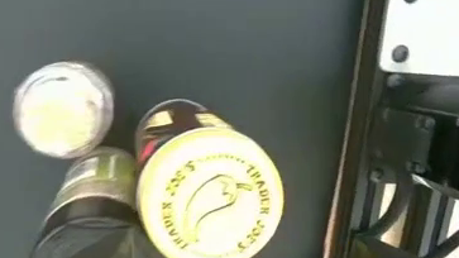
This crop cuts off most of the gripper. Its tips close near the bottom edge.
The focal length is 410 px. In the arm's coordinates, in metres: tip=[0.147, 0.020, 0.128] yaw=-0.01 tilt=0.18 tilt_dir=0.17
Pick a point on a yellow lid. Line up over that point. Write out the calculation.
Yellow lid: at (210, 195)
Where the gripper would land: (224, 205)
Error right in the image: about -0.005 m
Error up in the image: about 0.004 m
Image right, in the arm's axes = (cos(yaw), sin(yaw)) = (cos(-0.01), sin(-0.01)) = (1.000, -0.010)
Image up, in the arm's axes = (-sin(yaw), cos(yaw)) = (0.010, 1.000)
Move = error right * image right + error up * image up = -0.005 * (1.000, -0.010) + 0.004 * (0.010, 1.000) = (-0.005, 0.004) m
Target = tip + move = (0.147, 0.020) + (-0.005, 0.004) = (0.142, 0.024) m
Distance to move = sqrt((-0.005)^2 + 0.004^2) = 0.006 m
Lined up already (within 0.02 m)? 0.006 < 0.02, so yes
